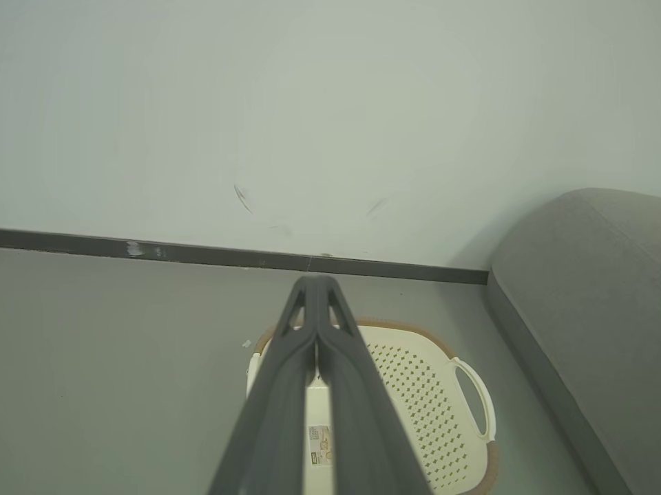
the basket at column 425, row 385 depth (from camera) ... 49 cm
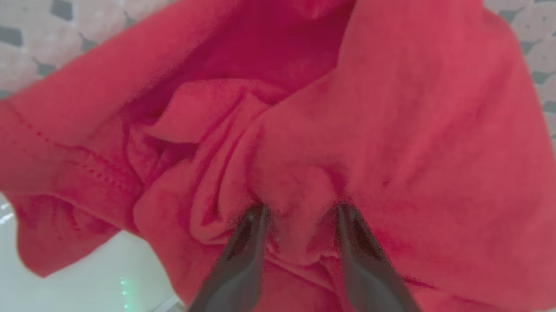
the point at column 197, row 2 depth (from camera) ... 9 cm
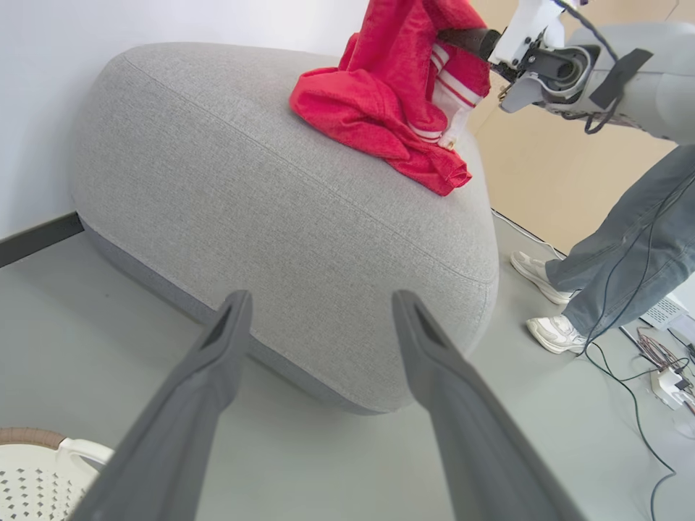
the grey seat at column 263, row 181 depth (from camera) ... 35 cm
